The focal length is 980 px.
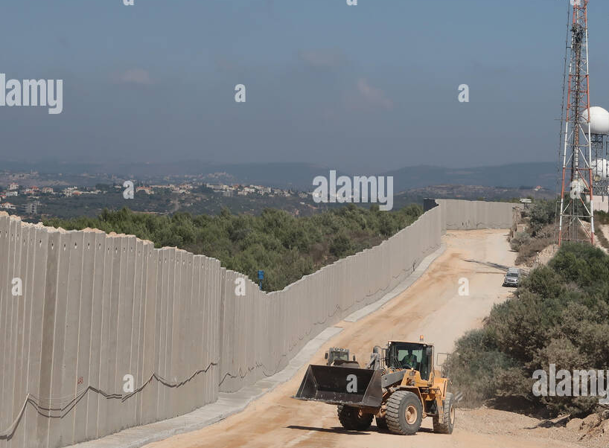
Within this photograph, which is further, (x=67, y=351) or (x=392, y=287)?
(x=392, y=287)

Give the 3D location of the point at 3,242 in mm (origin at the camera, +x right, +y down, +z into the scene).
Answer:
(-3496, 221, 11585)

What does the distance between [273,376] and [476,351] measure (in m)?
6.87

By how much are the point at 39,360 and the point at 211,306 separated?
1038 cm

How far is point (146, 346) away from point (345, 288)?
85.3 ft

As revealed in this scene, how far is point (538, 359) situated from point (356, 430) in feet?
26.3

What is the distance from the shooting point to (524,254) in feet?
200

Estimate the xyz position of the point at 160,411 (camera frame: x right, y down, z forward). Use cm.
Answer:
(-284, 370, 1950)

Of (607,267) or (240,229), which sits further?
(240,229)

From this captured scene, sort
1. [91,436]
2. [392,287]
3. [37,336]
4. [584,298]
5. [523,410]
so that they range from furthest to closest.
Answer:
[392,287] > [584,298] > [523,410] > [91,436] > [37,336]

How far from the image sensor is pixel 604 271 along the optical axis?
4076 cm

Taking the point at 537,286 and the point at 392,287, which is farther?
the point at 392,287

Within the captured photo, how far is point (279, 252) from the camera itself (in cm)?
5278

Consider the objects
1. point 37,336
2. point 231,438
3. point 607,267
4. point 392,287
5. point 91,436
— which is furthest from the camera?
point 392,287

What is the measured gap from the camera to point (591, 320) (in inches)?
1106

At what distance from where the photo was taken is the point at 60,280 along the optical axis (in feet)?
46.3

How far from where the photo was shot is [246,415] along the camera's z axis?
929 inches

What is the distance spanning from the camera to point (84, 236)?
1514 centimetres

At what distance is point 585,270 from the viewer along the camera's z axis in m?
41.3

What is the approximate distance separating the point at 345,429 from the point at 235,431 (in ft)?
8.30

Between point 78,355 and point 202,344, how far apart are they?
8068 millimetres

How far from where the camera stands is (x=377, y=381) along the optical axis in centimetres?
2018

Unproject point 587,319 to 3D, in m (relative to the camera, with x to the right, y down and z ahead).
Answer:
(8.07, 2.74, 27.66)
